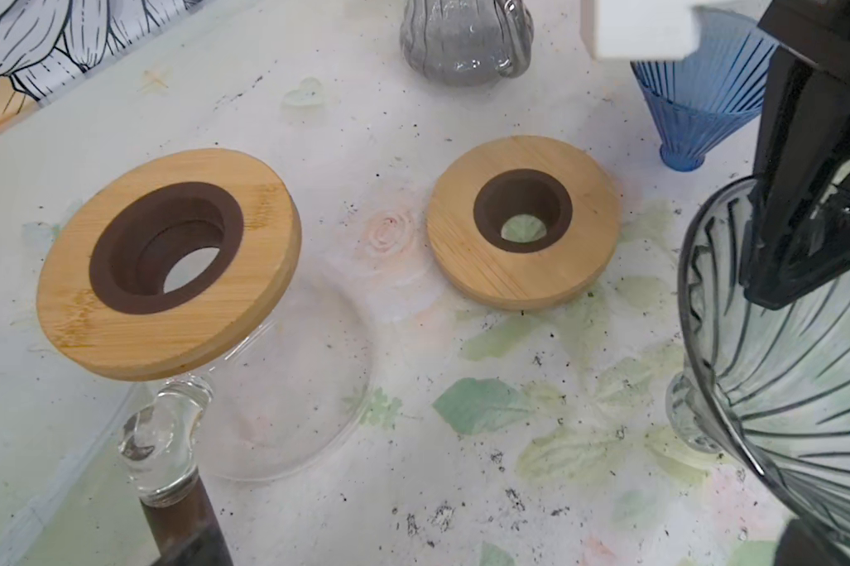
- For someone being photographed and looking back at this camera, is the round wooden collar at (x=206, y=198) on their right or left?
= right
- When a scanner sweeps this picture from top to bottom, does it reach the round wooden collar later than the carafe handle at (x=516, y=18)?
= yes
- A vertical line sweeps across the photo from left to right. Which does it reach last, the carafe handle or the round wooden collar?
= the carafe handle
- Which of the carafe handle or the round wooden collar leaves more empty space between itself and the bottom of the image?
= the carafe handle
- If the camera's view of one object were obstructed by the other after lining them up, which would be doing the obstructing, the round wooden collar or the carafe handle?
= the round wooden collar
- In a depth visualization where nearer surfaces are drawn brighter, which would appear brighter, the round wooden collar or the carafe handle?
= the round wooden collar
